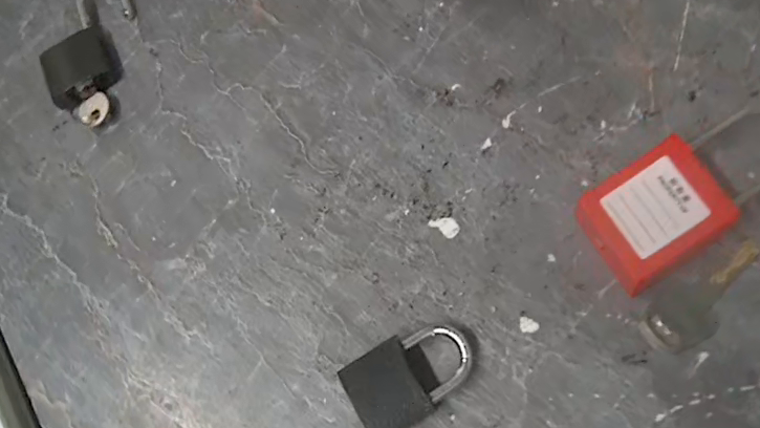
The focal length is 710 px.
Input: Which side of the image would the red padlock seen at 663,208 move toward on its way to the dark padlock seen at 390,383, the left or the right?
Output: left
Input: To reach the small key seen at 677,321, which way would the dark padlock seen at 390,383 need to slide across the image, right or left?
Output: right
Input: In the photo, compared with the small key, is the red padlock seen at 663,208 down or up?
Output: up
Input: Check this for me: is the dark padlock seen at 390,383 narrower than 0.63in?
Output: no
